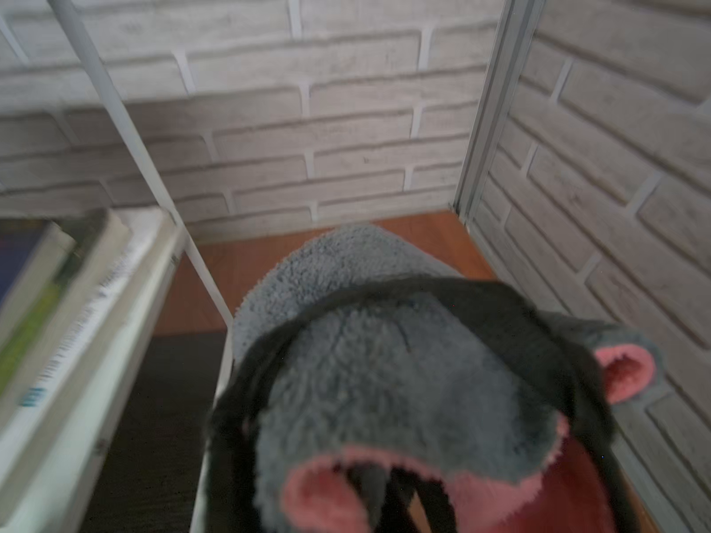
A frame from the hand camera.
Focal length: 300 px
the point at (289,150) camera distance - 46 centimeters.
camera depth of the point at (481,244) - 55 centimeters.
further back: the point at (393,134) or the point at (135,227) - The point at (393,134).
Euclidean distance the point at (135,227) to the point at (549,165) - 46 centimeters.
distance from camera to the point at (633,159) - 29 centimeters.
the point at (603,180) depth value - 32 centimeters.
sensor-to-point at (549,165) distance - 38 centimeters.
